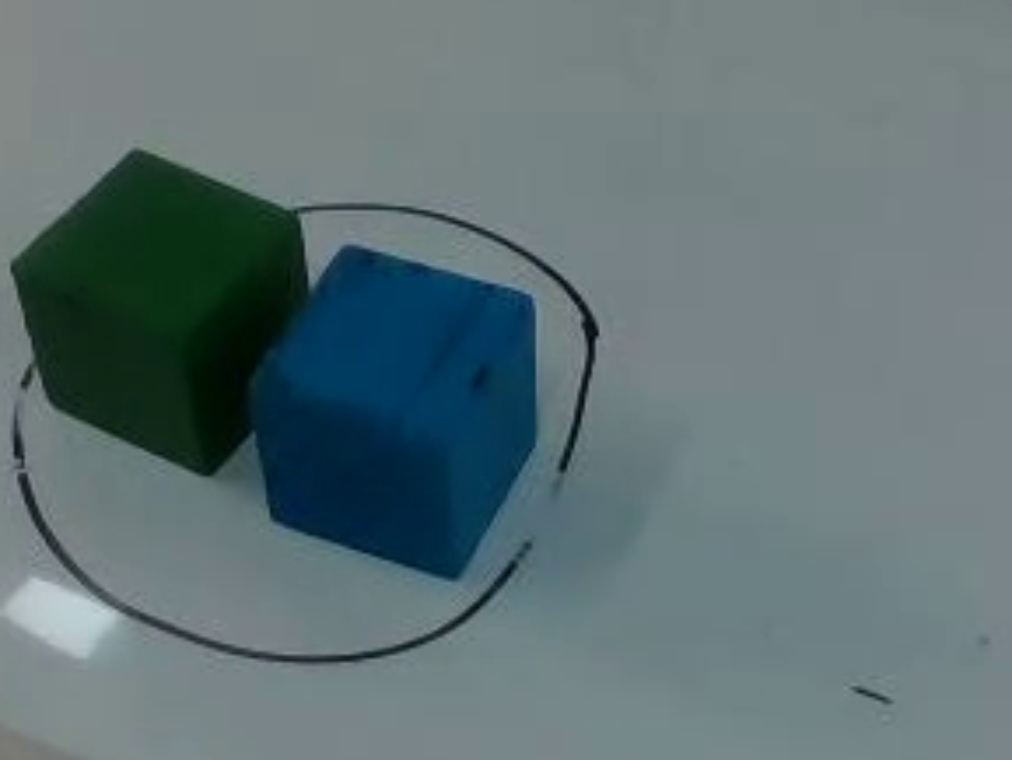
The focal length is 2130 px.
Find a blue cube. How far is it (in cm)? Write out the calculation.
Pixel: (390, 404)
Edge pixels: (349, 549), (442, 270)
Apparent size = sqrt((442 - 349)^2 + (549 - 270)^2) = 294 px
Actual size ≈ 6.8 cm
Distance from the camera = focal length * actual size / apparent size = 2130 * 6.8 / 294 = 49.3 cm
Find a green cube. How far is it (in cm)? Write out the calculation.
Pixel: (162, 309)
Edge pixels: (98, 425), (200, 176)
Apparent size = sqrt((200 - 98)^2 + (425 - 176)^2) = 269 px
Actual size ≈ 6.5 cm
Distance from the camera = focal length * actual size / apparent size = 2130 * 6.5 / 269 = 51.5 cm
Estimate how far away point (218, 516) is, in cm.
51.2
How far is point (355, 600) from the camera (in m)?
0.494
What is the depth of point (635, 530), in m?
0.506
